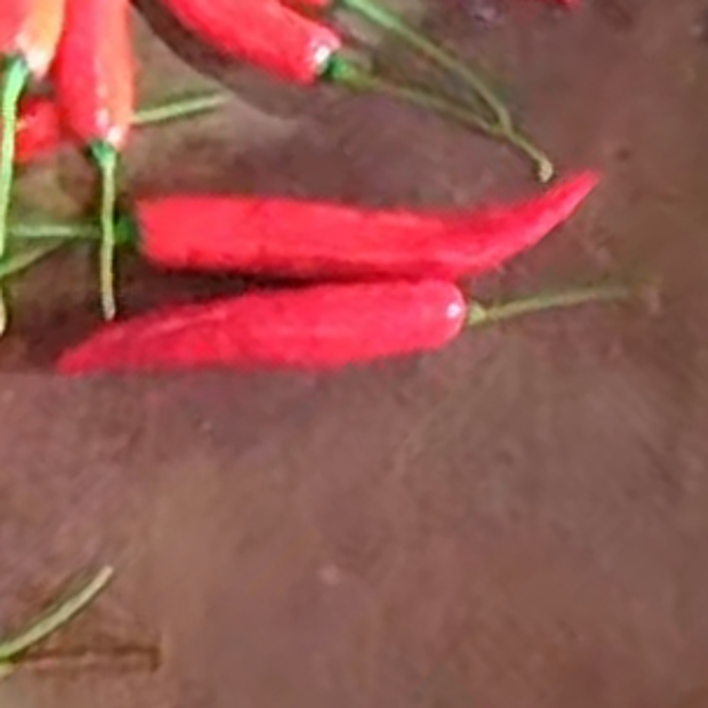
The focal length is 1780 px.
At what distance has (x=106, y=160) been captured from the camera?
1.732 ft

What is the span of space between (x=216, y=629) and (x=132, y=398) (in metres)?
0.075

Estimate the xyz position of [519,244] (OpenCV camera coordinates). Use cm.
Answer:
(4.8, -3.2, 51.8)

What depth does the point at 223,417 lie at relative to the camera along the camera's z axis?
515 millimetres

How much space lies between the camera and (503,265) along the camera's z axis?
0.524 metres

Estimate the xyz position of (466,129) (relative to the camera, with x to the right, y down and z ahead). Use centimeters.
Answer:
(3.4, -6.9, 55.0)

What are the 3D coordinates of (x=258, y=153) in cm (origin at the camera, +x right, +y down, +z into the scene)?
(-2.9, -6.2, 54.4)

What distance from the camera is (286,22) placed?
1.777ft

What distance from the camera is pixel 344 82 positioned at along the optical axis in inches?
21.61

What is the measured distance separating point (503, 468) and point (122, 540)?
111 millimetres

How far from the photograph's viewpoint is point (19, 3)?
526 millimetres

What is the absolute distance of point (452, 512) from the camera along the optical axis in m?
0.506

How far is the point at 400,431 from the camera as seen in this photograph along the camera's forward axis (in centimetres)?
51.4

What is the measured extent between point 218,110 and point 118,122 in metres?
0.037

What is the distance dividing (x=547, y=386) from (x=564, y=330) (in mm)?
18

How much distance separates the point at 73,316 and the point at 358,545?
0.381ft

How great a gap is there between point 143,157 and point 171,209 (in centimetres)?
2.7

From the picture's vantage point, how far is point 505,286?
1.718 feet
